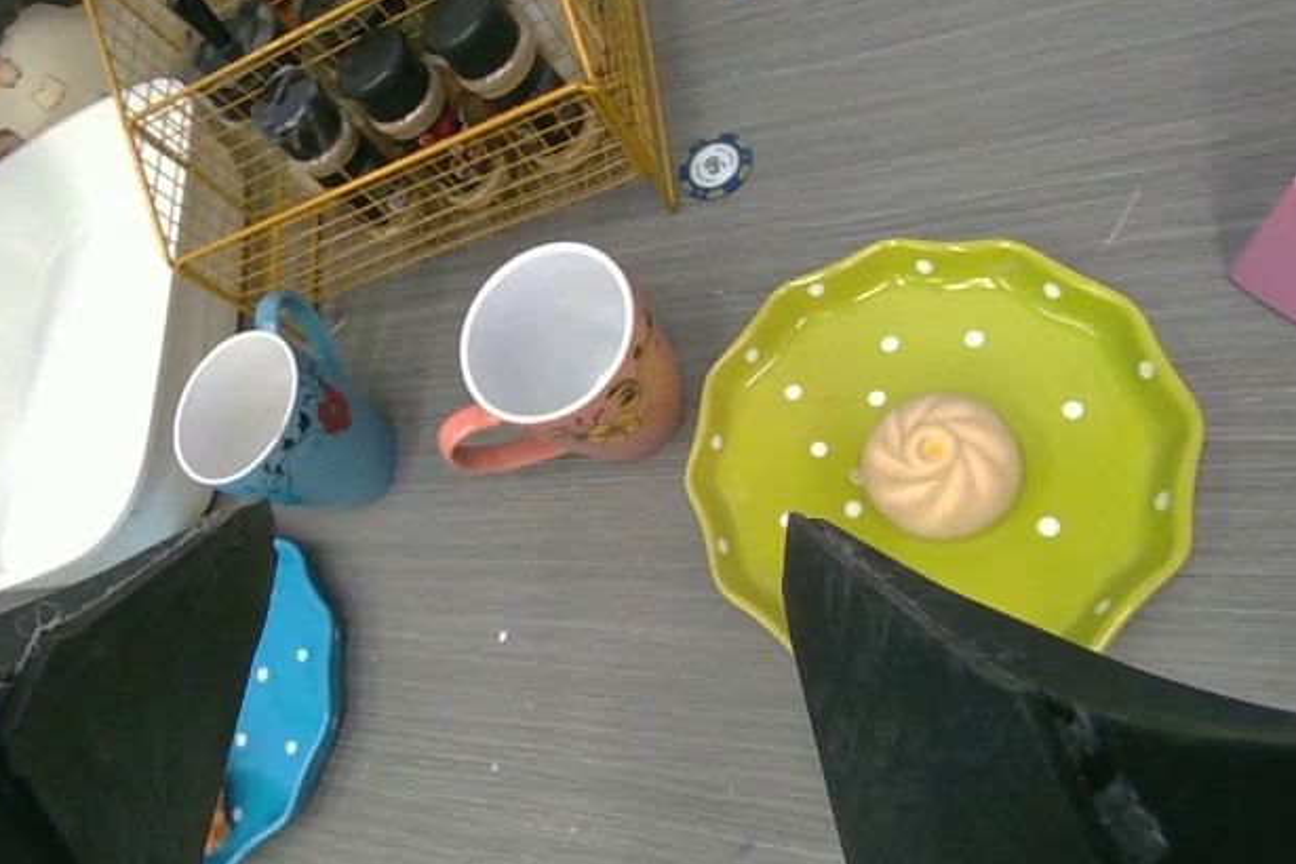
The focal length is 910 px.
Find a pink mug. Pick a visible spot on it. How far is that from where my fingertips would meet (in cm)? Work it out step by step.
Where the fingertips would meet: at (523, 532), depth ≈ 14.9 cm
Pink mug: at (578, 340), depth ≈ 42.2 cm
Ahead = object depth - fingertip depth = 42.2 - 14.9 = 27.3 cm
Right of the fingertips ≈ 2.0 cm
Down from the fingertips ≈ -5.8 cm
Total distance = √(ahead² + right² + down²) = √(27.3² + 2.0² + (-5.8)²) = 28.0 cm
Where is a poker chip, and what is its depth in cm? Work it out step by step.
Position in the image: (719, 161)
Edge pixels: (684, 182), (750, 149)
Span in the image = √((750 - 684)² + (182 - 149)²) = 74 px
True span ≈ 3.8 cm
Distance = focal length · true span / span in the image = 910 · 3.8 / 74 = 46.7 cm
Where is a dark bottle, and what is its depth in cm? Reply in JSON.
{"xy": [390, 83], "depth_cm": 42.8}
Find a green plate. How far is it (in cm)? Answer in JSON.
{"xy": [961, 319], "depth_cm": 39.5}
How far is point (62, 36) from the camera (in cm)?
66.2
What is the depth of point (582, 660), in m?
0.437
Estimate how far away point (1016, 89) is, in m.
0.426
